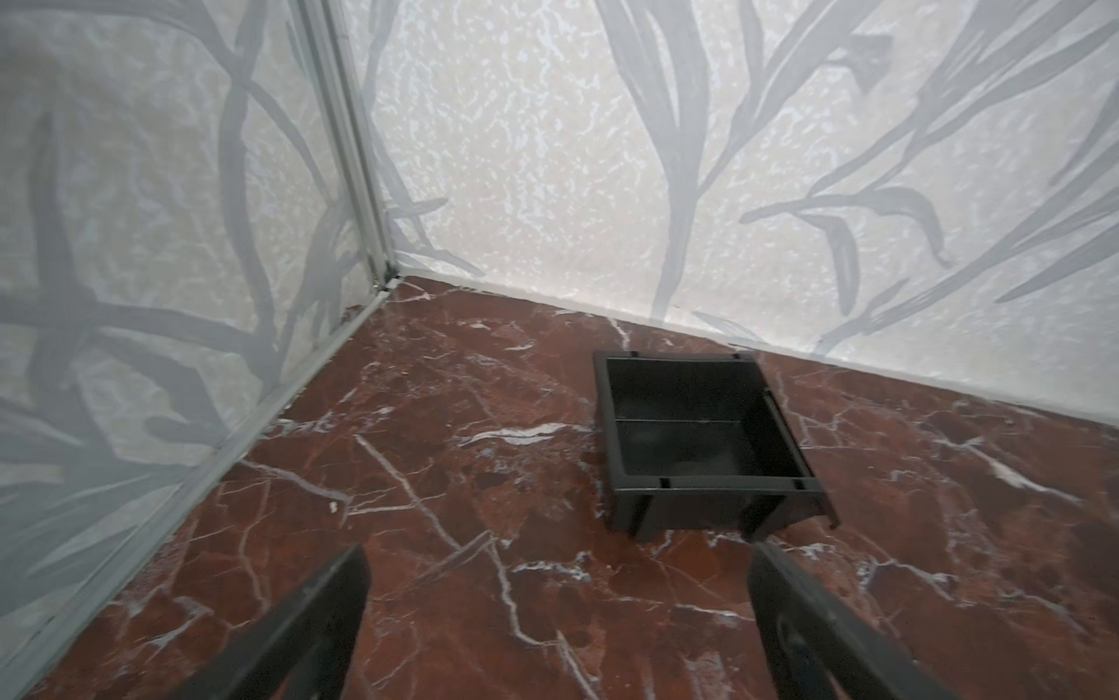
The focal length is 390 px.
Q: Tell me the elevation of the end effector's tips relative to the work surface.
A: roughly 20.2 cm
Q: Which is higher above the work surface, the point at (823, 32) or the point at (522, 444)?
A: the point at (823, 32)
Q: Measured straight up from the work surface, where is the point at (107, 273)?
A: roughly 12.7 cm
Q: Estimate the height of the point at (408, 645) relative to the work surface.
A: roughly 0.0 cm
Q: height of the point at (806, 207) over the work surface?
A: roughly 14.4 cm
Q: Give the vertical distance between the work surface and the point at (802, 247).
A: roughly 10.5 cm
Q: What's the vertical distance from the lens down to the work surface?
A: roughly 30.3 cm
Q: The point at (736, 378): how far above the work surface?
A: roughly 5.8 cm
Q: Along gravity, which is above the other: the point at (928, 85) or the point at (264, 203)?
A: the point at (928, 85)
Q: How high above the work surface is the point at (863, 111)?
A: roughly 22.9 cm
